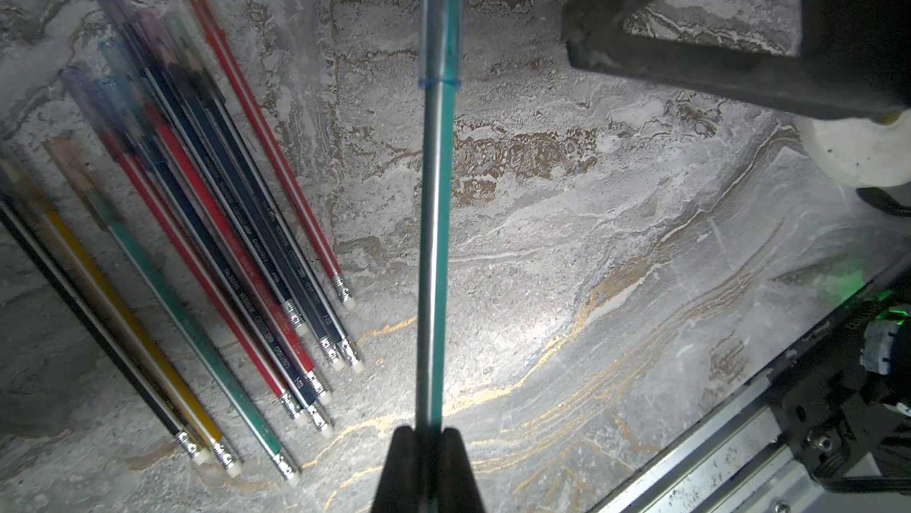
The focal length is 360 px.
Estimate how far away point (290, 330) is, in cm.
19.2
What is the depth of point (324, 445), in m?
0.197
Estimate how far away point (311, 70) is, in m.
0.199
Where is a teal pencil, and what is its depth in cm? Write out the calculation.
Position in the image: (101, 209)
Edge pixels: (52, 139), (295, 484)
Size in the image = √((295 - 52)² + (484 - 139)²) = 422 px
Physical size ≈ 20.3 cm
Depth = focal length · physical size / size in the image = 360 · 20.3 / 422 = 17.3 cm
